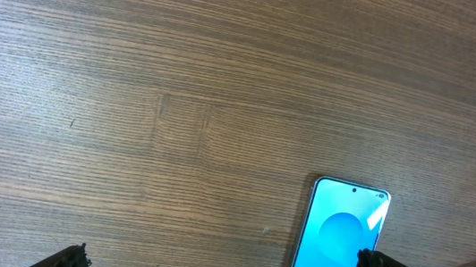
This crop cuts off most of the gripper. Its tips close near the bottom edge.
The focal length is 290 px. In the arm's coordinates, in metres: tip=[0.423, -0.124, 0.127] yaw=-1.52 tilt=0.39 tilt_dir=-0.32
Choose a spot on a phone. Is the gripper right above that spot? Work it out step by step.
Phone: pixel (348, 206)
Spot straight below the gripper: (201, 188)
Offset right in the picture ~ 0.124 m
Offset up in the picture ~ -0.017 m
Picture right, in the arm's axes = (cos(yaw), sin(yaw)) = (cos(-1.52), sin(-1.52)) = (0.051, -0.999)
Picture up, in the arm's axes = (-sin(yaw), cos(yaw)) = (0.999, 0.051)
Move = offset right * picture right + offset up * picture up = 0.124 * (0.051, -0.999) + (-0.017) * (0.999, 0.051) = (-0.011, -0.125) m
Goal = tip + move = (0.423, -0.124) + (-0.011, -0.125) = (0.412, -0.249) m
Distance to move = sqrt((-0.011)**2 + (-0.125)**2) = 0.125 m
Lined up (within 0.02 m)? 0.125 >= 0.02, so no
